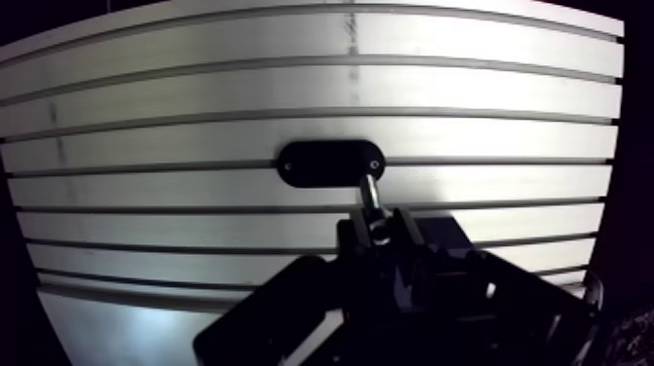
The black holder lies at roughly 35.7 centimeters from the camera.
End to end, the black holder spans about 10.9 centimeters.
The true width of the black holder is 4.6 centimeters.
